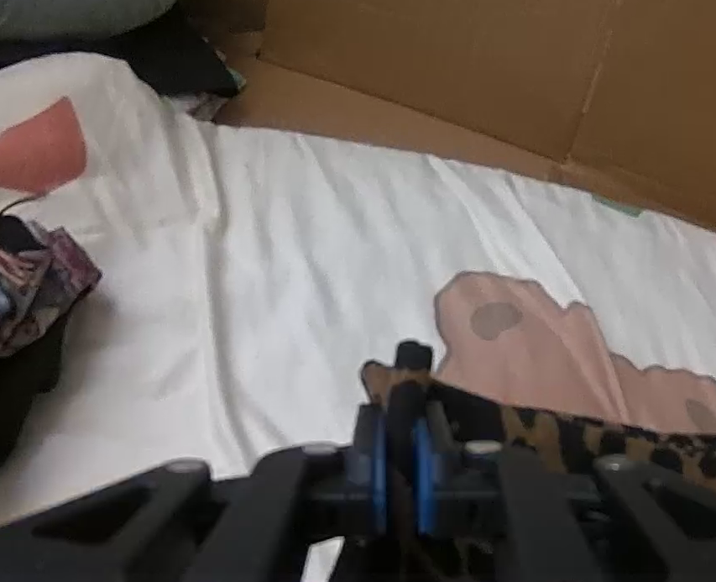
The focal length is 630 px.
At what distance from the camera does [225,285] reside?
0.32 metres

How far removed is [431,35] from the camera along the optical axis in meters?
0.47

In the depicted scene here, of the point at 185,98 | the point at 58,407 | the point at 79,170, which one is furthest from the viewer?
the point at 185,98

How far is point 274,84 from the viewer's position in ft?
1.69

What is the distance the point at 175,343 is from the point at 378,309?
10.9 centimetres

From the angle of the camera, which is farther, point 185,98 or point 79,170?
point 185,98

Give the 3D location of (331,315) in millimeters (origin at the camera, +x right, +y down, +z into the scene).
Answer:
(-14, 13, 322)

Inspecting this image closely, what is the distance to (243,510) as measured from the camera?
0.08 meters

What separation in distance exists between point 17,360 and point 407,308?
20.4cm

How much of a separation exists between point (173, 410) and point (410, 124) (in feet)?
1.07

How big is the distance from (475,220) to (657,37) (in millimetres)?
205

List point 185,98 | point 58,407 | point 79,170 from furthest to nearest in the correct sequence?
point 185,98 > point 79,170 > point 58,407

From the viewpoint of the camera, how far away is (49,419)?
262mm

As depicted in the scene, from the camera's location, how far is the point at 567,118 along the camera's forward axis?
0.46m

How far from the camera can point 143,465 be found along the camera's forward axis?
25.5 cm

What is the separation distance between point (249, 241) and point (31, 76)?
0.18 meters

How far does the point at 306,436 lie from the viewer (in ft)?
0.90

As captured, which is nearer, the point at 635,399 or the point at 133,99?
the point at 635,399

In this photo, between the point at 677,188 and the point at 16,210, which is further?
the point at 677,188

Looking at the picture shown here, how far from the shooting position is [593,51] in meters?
0.42

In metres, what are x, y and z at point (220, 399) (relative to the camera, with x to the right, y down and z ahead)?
(-0.065, 0.051, 0.279)

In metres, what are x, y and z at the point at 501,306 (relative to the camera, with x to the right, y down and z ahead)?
(0.081, 0.009, 0.338)

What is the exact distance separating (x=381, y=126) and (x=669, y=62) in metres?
0.24
